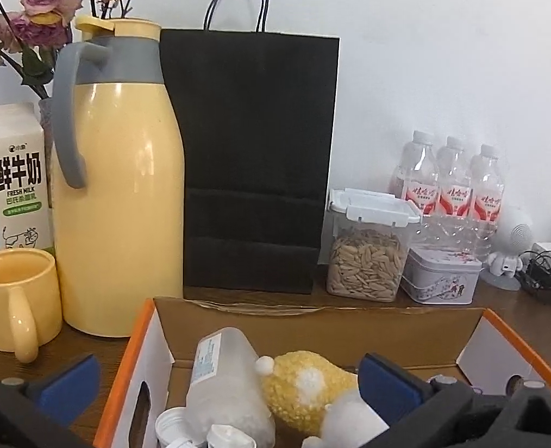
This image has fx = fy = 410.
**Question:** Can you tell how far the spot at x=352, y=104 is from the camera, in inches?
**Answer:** ~23.2 in

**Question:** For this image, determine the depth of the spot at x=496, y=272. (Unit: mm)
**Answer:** ~634 mm

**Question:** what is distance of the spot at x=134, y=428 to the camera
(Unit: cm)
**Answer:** ~21.7 cm

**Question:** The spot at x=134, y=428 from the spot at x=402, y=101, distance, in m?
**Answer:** ~0.567 m

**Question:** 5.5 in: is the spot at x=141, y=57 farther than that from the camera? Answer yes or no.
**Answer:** yes

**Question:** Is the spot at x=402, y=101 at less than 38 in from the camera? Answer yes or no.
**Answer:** yes

